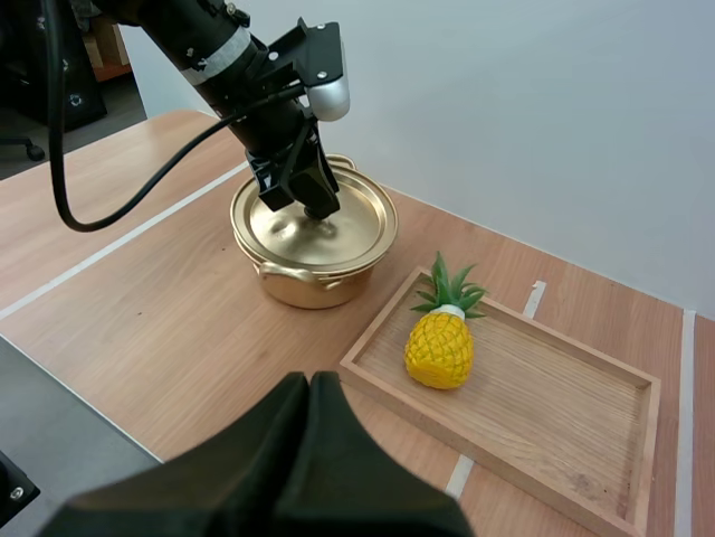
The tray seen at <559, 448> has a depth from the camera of 37 cm.
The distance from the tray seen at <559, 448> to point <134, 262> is 47 cm.
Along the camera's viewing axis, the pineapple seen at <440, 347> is 36 cm out.
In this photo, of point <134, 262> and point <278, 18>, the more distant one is point <278, 18>.
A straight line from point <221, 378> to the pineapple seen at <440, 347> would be 20 cm long.
